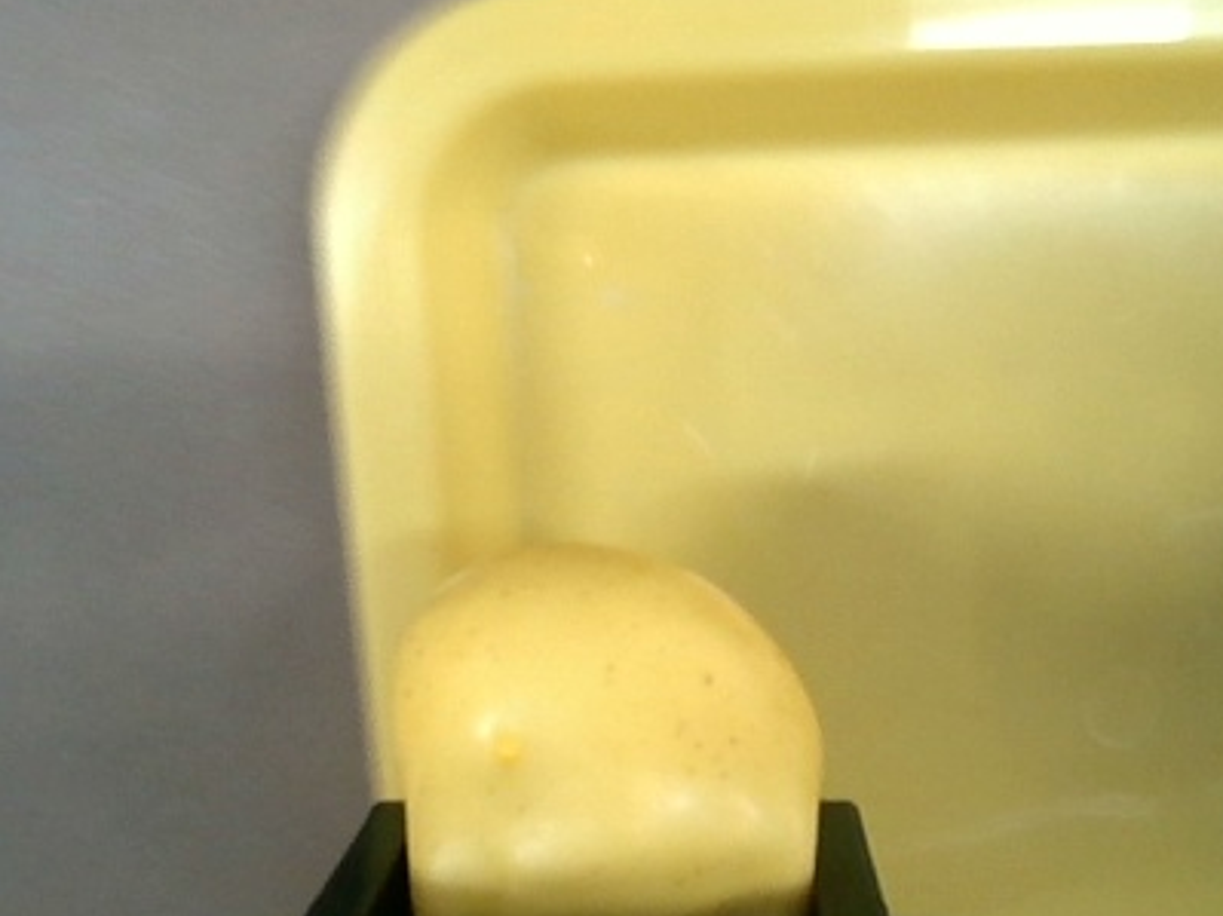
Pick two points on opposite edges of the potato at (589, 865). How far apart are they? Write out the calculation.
True size ~ 4.8 cm
Edge pixels: (410, 868), (809, 863)
Size in the image = sqrt((809 - 410)**2 + (868 - 863)**2) = 399 px
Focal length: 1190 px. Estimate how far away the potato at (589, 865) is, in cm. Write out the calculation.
Depth = focal length * true size / size in the image = 1190 * 4.8 / 399 = 14.3 cm
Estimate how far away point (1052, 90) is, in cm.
19.2
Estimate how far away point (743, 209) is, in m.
0.212
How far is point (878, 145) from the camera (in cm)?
20.7
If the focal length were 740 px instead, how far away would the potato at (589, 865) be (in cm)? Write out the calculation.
Depth = focal length * true size / size in the image = 740 * 4.8 / 399 = 8.9 cm
